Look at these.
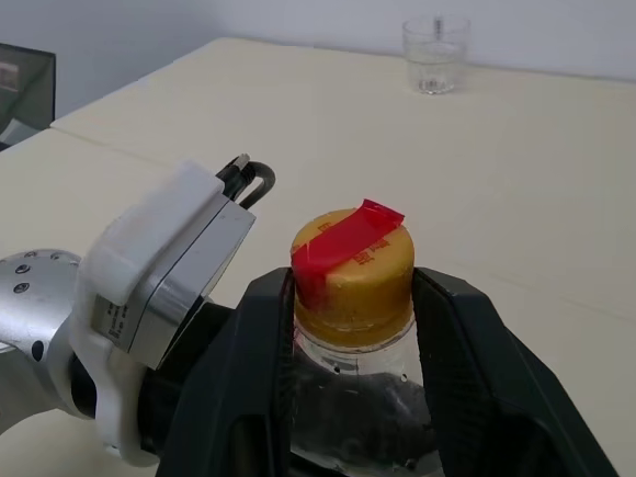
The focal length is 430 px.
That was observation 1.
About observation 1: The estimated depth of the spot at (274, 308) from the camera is seven centimetres.
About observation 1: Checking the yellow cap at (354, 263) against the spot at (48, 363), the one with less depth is the yellow cap at (354, 263).
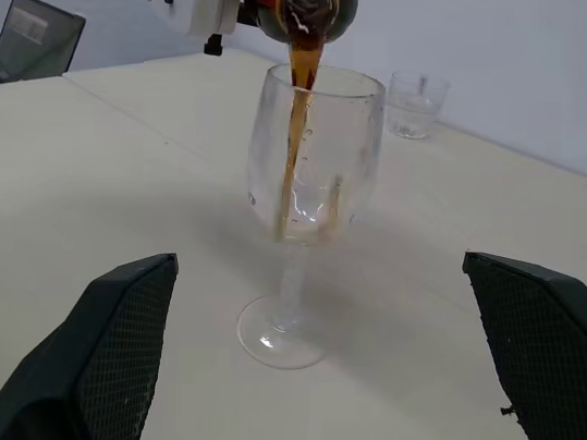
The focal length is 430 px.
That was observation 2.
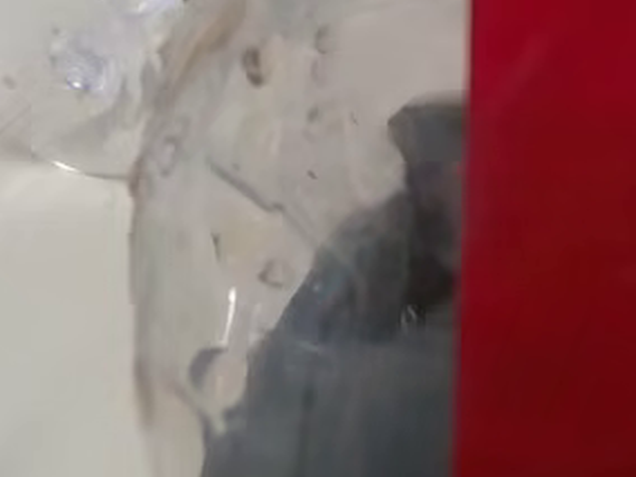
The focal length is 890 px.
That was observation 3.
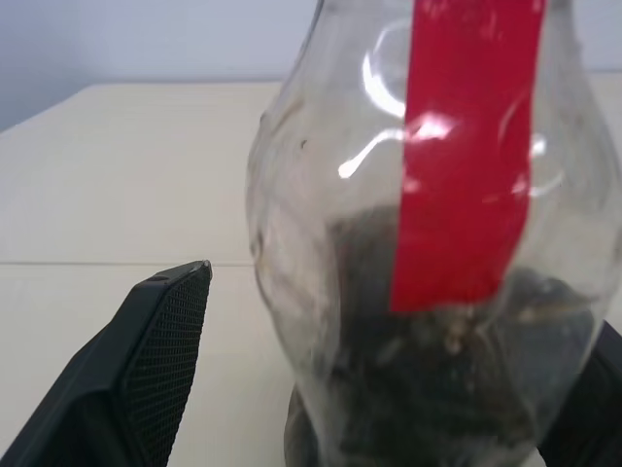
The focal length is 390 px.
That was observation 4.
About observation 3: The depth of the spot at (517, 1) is six centimetres.
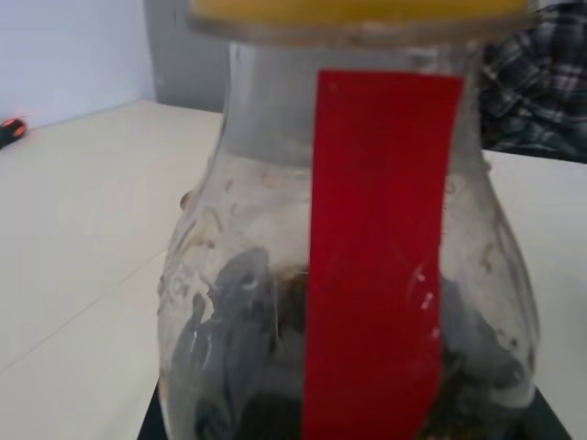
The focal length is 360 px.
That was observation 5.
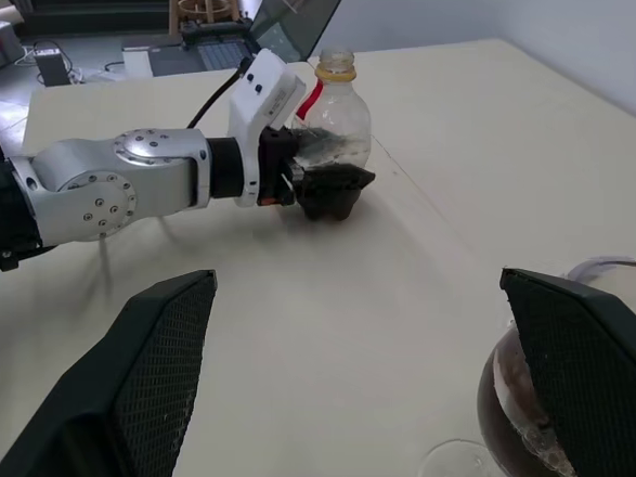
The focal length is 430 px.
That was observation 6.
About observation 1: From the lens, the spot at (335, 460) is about eleven centimetres away.
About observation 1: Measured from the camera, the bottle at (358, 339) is ten centimetres away.
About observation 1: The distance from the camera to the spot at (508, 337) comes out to seven centimetres.
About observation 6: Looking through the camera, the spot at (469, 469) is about twenty-five centimetres away.
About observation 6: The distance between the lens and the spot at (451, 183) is forty-six centimetres.
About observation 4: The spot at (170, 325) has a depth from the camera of seven centimetres.
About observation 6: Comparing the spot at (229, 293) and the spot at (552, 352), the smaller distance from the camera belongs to the spot at (552, 352).
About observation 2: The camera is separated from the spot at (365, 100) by nineteen centimetres.
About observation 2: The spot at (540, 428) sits eight centimetres from the camera.
